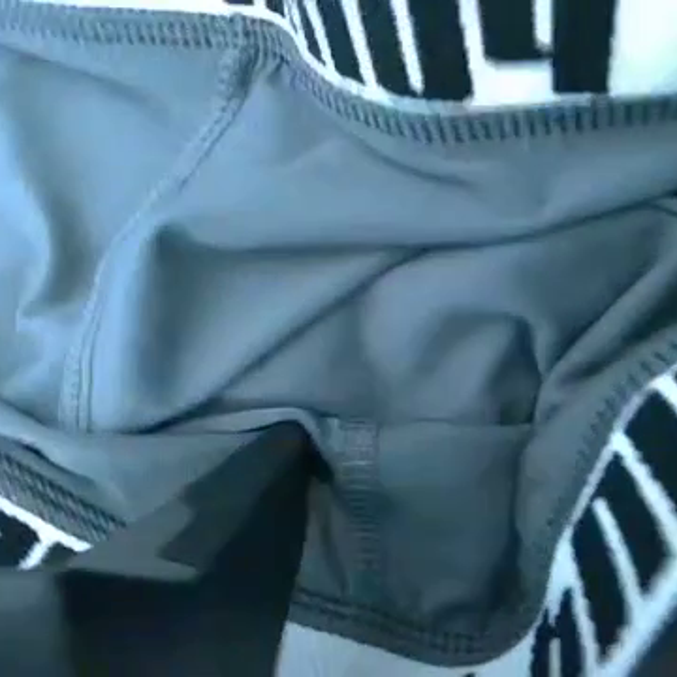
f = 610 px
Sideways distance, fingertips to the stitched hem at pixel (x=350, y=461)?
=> 16mm to the left.
